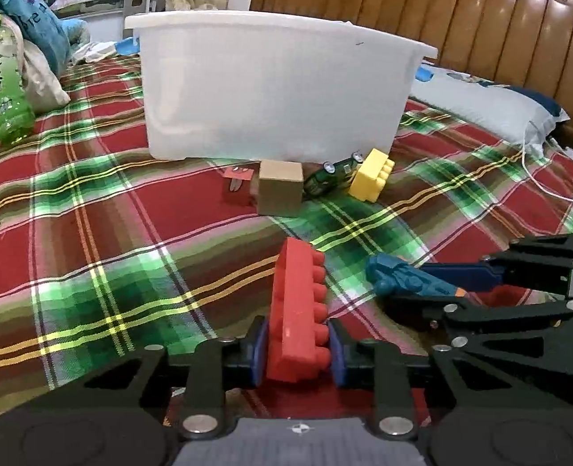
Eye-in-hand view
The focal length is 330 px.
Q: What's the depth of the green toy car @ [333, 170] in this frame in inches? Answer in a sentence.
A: From the lens, the green toy car @ [333, 170] is about 9.2 inches away.
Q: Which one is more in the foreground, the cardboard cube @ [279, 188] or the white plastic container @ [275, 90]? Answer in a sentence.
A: Of the cardboard cube @ [279, 188] and the white plastic container @ [275, 90], the camera is closer to the cardboard cube.
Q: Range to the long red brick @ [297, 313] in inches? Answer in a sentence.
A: The long red brick @ [297, 313] appears at a camera distance of 5.3 inches.
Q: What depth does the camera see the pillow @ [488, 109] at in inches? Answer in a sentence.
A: The camera is separated from the pillow @ [488, 109] by 20.8 inches.
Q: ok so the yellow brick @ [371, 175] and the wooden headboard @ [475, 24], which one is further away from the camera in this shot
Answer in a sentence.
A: For the yellow brick @ [371, 175] versus the wooden headboard @ [475, 24], the deeper object is the wooden headboard.
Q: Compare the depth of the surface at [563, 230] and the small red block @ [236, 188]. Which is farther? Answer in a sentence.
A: Of the surface at [563, 230] and the small red block @ [236, 188], the one sitting further away is the surface at [563, 230].
